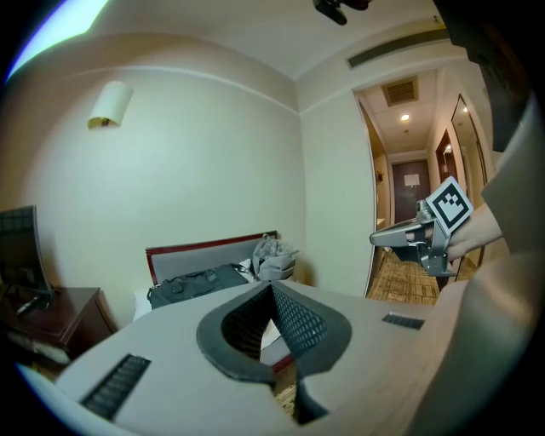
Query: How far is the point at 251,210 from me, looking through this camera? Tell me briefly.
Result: Roughly 36.8 in.
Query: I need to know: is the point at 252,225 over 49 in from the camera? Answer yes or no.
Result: no
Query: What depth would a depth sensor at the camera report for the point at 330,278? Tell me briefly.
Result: It's roughly 44.7 in from the lens.
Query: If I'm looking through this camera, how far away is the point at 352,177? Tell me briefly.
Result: 36.7 in from the camera.
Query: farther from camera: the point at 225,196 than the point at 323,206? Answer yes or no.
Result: no
